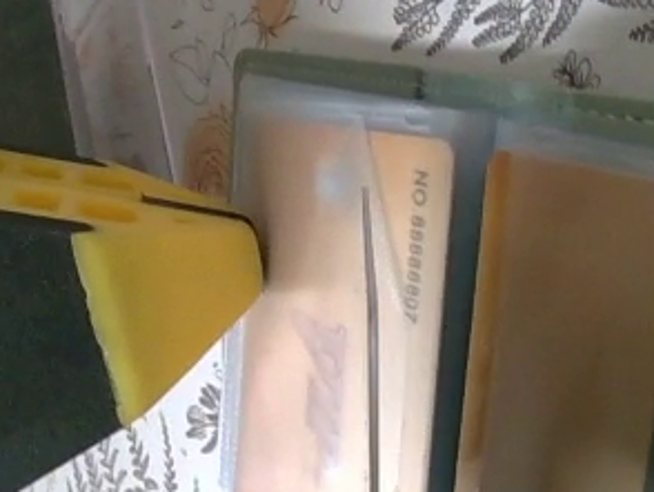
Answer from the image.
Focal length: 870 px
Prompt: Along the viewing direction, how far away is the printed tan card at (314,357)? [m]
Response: 0.164

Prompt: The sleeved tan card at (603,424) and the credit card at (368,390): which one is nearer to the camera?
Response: sleeved tan card

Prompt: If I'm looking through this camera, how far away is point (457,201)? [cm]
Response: 13.2

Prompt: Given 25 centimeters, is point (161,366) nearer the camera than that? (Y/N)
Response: Y.

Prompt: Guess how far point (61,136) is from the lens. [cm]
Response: 22.7

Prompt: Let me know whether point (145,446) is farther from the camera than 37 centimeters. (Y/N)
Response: N.

